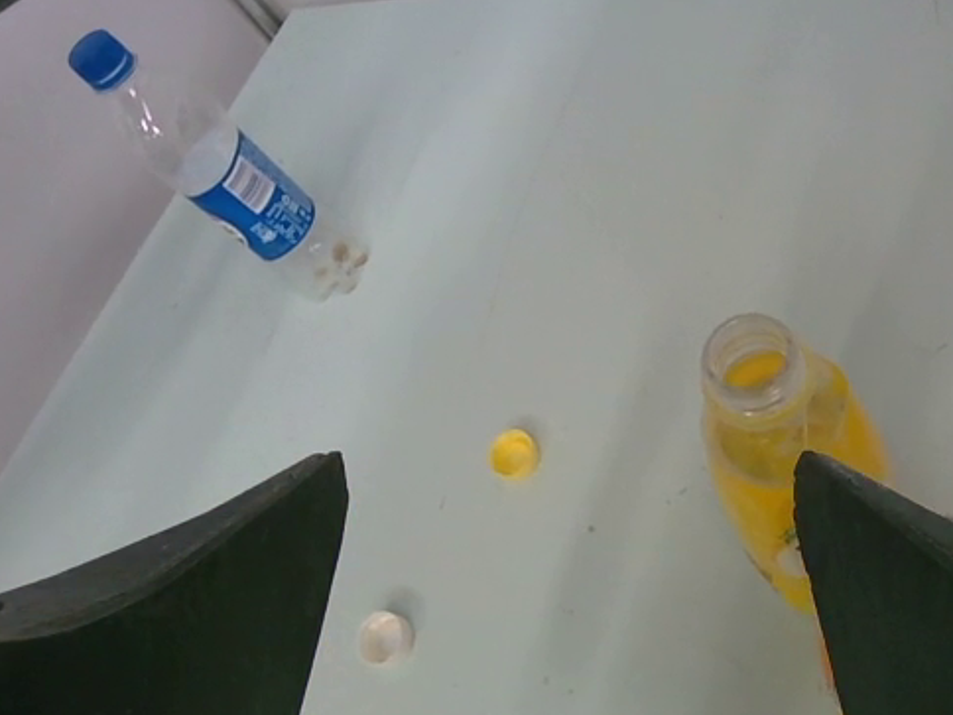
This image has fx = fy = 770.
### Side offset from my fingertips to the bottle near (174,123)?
24.4 centimeters left

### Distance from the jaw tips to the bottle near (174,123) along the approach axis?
roughly 33.9 centimeters

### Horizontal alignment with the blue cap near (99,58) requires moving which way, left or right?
left

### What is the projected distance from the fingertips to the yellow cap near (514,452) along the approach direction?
roughly 18.7 centimeters

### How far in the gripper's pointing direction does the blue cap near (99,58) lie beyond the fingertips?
roughly 33.4 centimeters

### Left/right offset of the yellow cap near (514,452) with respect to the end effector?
3.5 centimeters left

